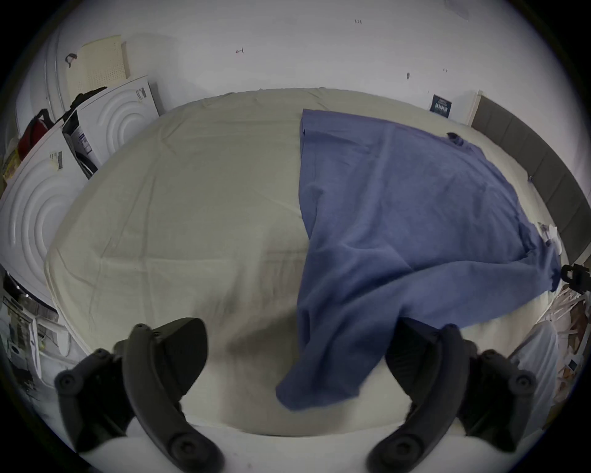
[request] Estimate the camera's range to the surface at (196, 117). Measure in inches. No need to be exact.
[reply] It's roughly 17 inches from the lens.
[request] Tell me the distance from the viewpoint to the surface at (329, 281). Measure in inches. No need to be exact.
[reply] About 5 inches.
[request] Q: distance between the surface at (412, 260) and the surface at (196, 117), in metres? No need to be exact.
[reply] Looks like 0.66 metres.
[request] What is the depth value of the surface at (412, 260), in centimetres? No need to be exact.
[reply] Its depth is about 14 centimetres.
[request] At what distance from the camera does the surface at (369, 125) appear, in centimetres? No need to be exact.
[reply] 32 centimetres from the camera.
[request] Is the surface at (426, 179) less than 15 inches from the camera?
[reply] yes
